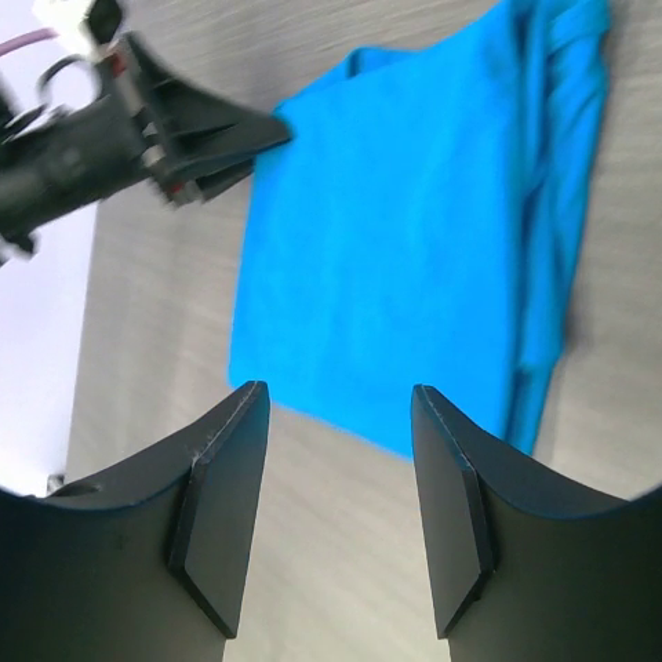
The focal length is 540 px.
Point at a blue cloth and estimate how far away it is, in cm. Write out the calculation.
Position in the image: (417, 219)
Edges: (379, 443), (445, 40)
Size in pixels = sqrt((445 - 379)**2 + (443 - 40)**2) = 408 px
Real size ~ 19.8 cm
Depth = focal length * real size / size in pixels = 540 * 19.8 / 408 = 26.2 cm
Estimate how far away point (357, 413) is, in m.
0.288
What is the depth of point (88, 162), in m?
0.341
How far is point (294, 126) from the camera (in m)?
0.350
